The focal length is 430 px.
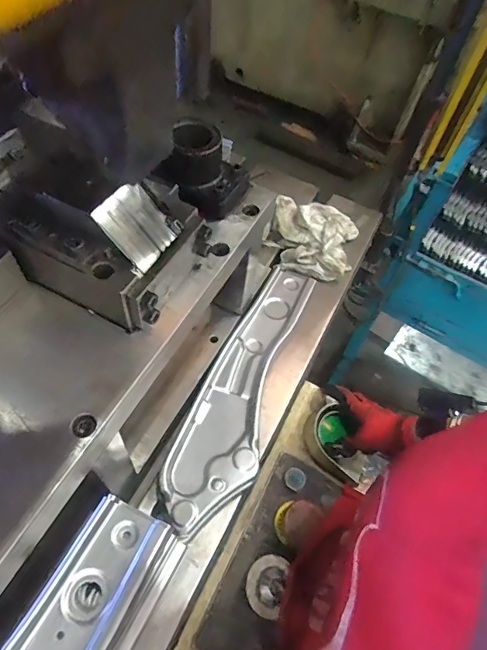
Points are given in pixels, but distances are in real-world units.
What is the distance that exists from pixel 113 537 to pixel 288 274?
0.487 meters

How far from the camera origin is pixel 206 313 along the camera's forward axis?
66.8 cm

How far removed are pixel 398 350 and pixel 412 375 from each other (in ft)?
0.359

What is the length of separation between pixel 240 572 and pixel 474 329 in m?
0.823

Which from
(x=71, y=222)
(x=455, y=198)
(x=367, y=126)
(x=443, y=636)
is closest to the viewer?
(x=443, y=636)

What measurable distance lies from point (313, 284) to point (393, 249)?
1.118 feet

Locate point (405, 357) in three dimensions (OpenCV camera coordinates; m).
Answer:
(0.621, 0.123, 1.659)

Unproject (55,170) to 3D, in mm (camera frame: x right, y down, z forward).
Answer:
(-207, -170, 477)

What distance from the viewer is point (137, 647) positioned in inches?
18.48

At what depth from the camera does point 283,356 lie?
2.243 ft

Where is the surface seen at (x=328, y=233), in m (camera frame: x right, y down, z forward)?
(0.148, -0.159, 0.756)

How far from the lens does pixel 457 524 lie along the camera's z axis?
213 millimetres

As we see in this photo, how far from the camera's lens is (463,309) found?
40.50 inches

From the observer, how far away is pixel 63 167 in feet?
1.568

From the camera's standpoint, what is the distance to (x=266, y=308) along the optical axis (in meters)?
0.709

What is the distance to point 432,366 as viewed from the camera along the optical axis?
1.665 meters

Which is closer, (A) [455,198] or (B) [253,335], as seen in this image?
(B) [253,335]

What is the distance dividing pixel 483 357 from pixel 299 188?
0.653 m

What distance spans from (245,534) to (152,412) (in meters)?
0.199

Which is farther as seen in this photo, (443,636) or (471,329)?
(471,329)

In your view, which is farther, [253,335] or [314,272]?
[314,272]

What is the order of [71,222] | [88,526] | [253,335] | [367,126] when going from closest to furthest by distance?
[71,222], [88,526], [253,335], [367,126]

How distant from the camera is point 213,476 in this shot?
542 mm
